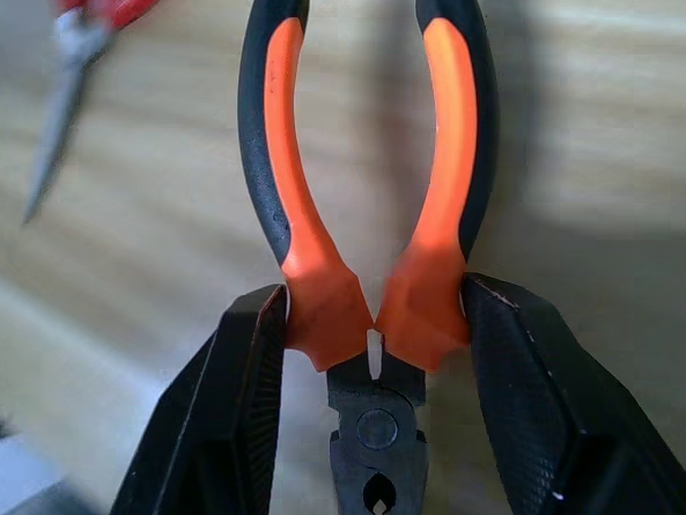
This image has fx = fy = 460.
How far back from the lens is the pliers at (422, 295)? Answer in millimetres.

91 millimeters

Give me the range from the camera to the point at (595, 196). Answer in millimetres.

106 millimeters

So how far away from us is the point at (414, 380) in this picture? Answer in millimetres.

94 millimeters

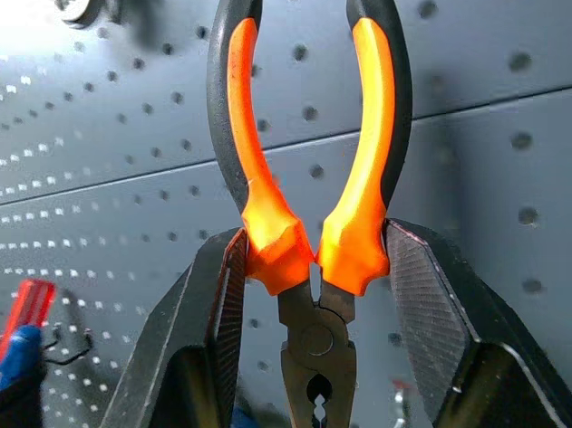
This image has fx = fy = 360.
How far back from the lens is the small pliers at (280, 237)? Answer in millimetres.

89 millimeters

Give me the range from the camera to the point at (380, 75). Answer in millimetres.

86 millimeters

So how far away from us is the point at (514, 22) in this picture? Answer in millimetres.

119 millimeters

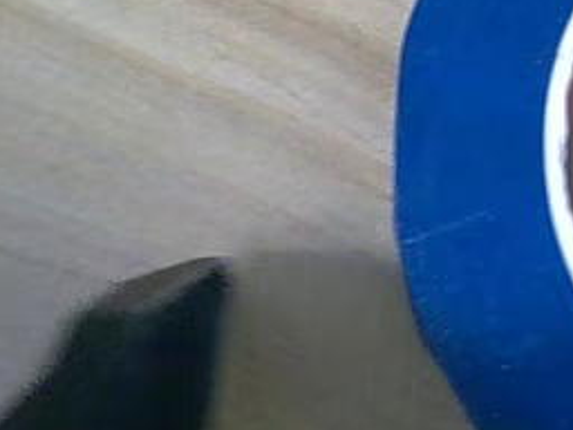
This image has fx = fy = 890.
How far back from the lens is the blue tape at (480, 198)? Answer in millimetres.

99 millimeters

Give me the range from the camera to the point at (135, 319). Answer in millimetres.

81 millimeters

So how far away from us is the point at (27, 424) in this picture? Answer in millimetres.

72 millimeters

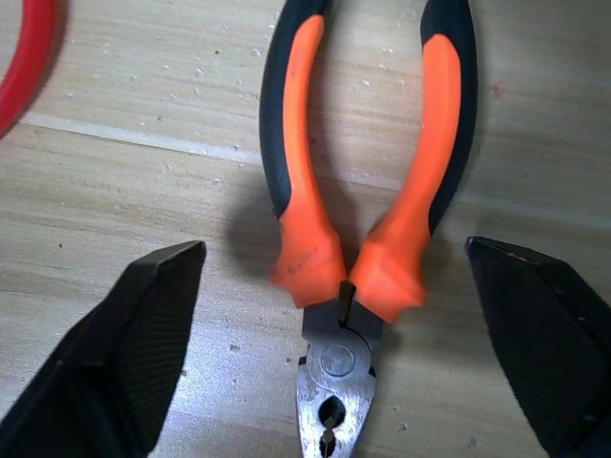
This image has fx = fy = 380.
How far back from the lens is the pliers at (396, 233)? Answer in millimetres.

96 millimeters

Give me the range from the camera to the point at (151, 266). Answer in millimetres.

75 millimeters

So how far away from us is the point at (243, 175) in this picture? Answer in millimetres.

117 millimeters

